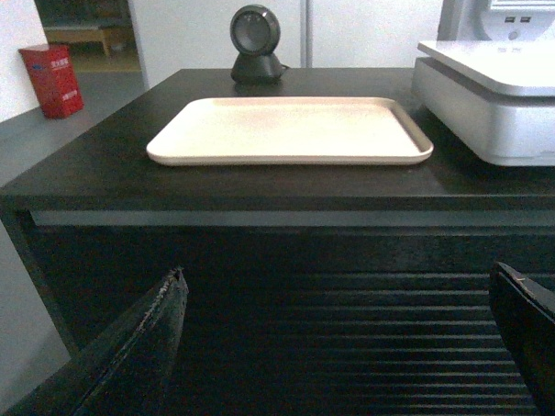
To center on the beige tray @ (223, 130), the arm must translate left.
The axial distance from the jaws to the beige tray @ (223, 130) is 0.383 meters.
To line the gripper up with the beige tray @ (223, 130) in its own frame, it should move 0.109 meters left and 0.091 meters down.
